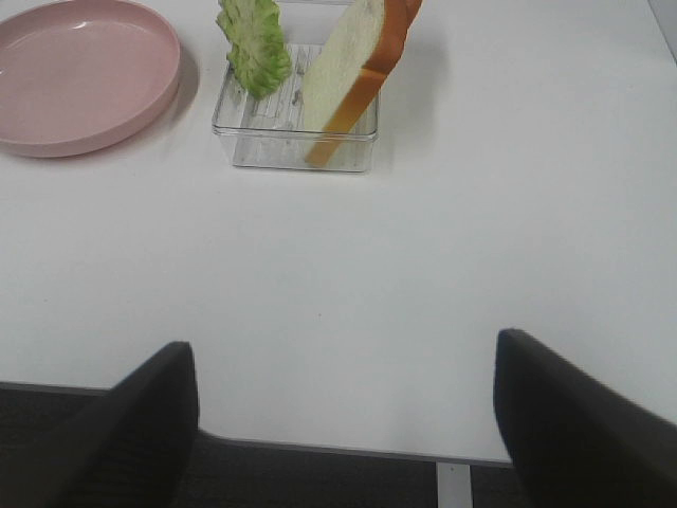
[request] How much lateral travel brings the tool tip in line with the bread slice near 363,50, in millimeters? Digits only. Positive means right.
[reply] 24
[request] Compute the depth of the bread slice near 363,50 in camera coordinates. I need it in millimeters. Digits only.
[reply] 384
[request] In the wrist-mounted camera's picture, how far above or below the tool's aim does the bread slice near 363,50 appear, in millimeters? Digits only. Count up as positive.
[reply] 60
